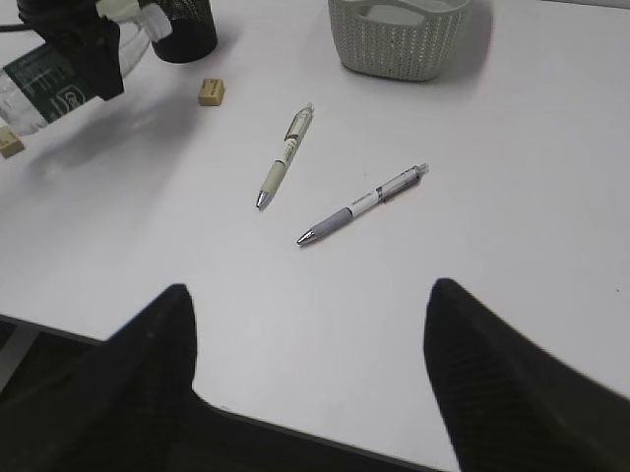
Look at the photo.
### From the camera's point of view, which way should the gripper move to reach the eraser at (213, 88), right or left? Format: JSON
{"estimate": "left"}

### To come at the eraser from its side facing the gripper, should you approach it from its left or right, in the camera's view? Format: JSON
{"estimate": "right"}

